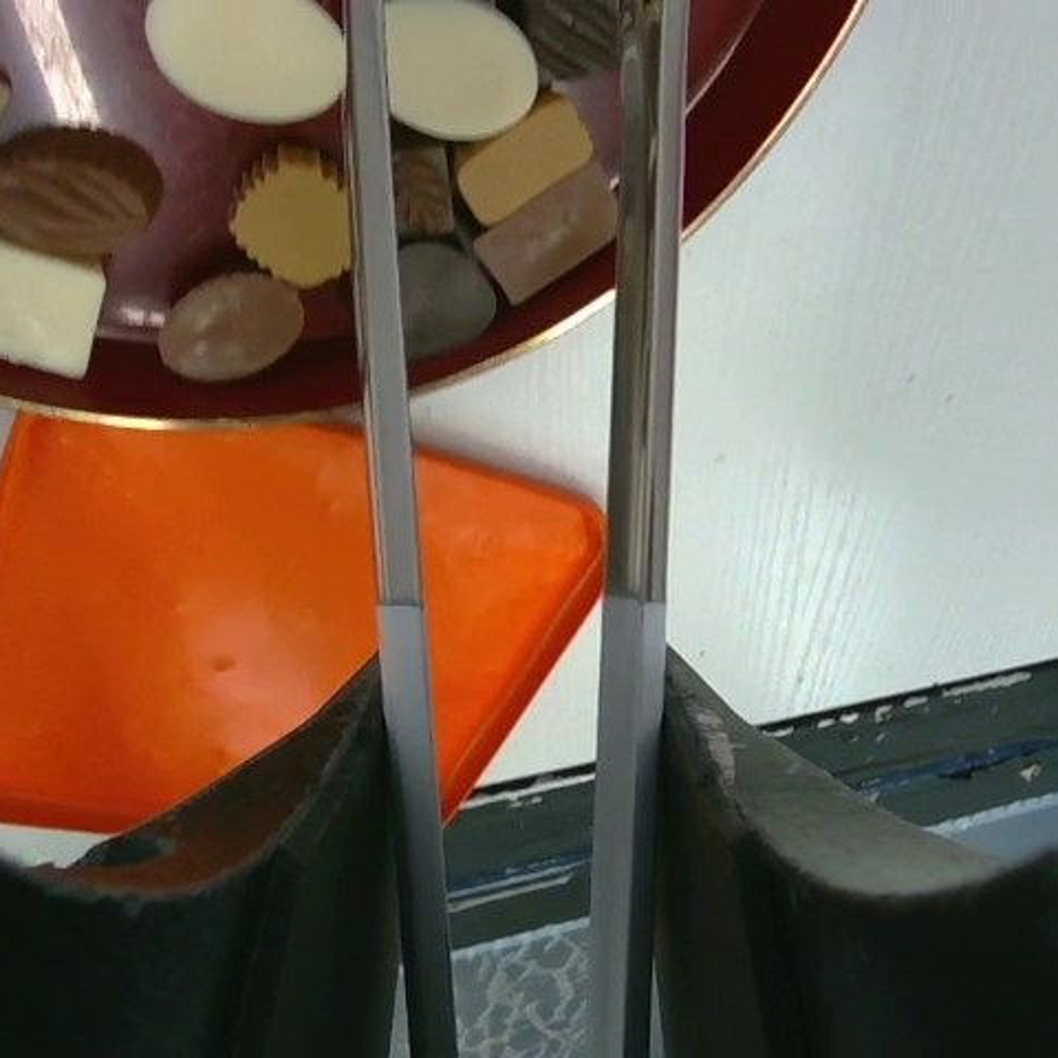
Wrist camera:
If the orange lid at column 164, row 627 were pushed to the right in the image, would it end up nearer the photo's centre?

yes

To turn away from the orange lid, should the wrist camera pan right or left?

right

